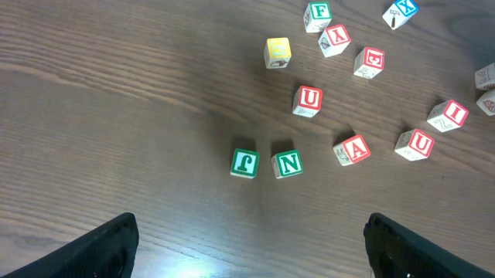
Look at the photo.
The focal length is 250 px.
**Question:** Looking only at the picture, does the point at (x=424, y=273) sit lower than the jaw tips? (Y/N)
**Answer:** Y

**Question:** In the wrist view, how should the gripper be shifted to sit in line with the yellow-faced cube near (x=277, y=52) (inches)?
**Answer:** right: 1.5; up: 1.1

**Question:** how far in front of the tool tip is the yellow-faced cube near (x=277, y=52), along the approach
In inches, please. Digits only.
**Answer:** 11.4

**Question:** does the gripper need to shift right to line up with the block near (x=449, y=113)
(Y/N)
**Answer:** Y

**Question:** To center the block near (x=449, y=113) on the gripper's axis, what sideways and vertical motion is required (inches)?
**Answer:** right: 10.9; down: 1.8

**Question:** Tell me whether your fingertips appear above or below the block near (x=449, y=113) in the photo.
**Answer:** below

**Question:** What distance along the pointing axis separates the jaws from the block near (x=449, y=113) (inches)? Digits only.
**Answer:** 10.0

